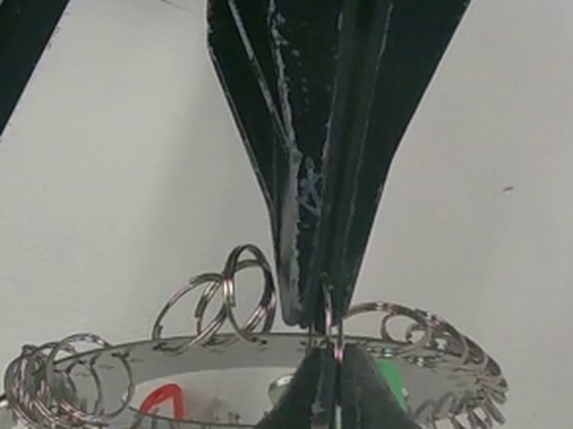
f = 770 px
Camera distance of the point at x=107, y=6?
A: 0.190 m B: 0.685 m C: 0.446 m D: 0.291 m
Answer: C
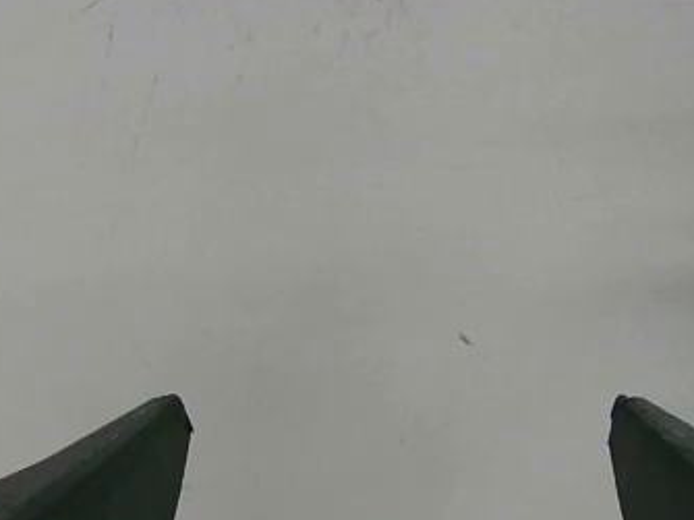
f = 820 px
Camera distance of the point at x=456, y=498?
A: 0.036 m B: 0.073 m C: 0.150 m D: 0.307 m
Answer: D
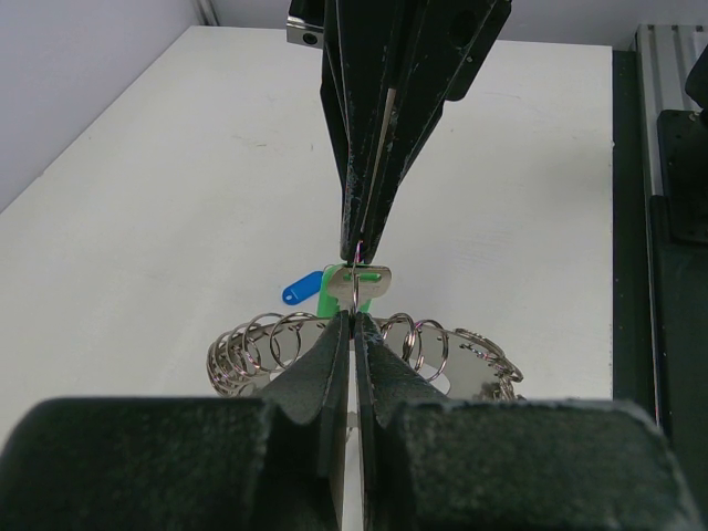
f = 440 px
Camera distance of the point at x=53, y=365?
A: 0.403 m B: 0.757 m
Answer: A
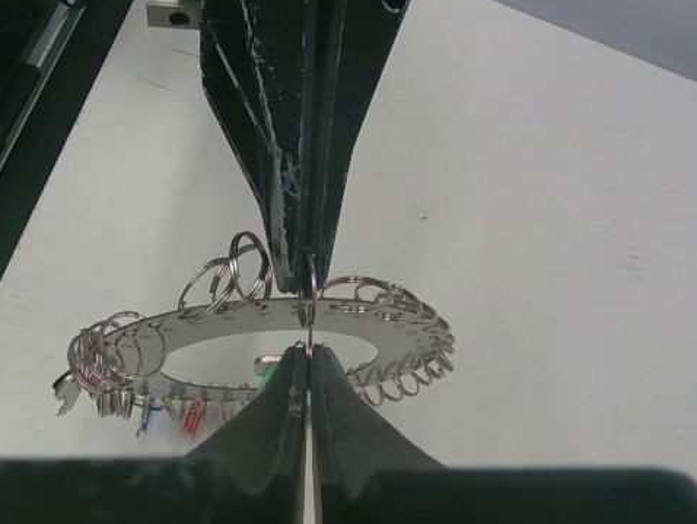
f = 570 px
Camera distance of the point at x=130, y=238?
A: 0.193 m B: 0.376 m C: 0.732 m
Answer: B
